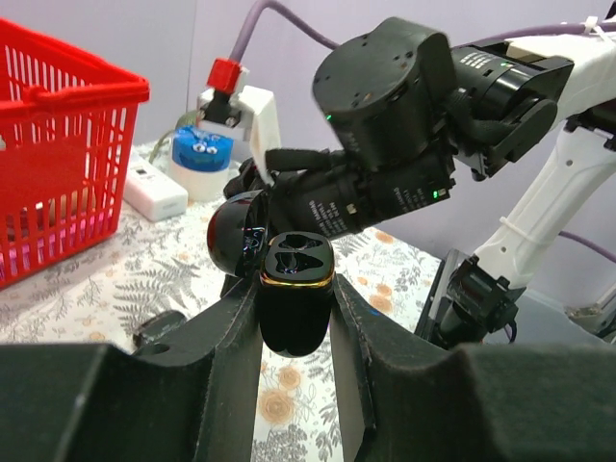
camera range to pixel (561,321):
0.705 m
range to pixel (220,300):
0.109 m
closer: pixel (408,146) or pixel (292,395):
Pixel (408,146)
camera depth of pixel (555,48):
0.259 m
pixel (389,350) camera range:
0.074 m
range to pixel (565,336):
0.670 m
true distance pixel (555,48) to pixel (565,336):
0.596 m
